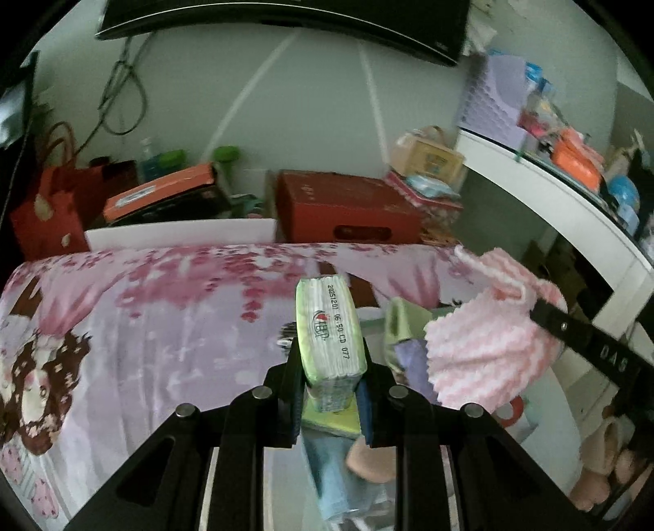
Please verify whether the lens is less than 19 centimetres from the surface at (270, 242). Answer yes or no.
No
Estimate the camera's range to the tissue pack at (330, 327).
9.7 centimetres
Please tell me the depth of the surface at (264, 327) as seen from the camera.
30.9 centimetres
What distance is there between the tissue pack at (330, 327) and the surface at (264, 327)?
23.0 centimetres
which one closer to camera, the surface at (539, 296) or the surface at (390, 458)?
The surface at (539, 296)
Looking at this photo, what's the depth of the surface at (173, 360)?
24.3 centimetres
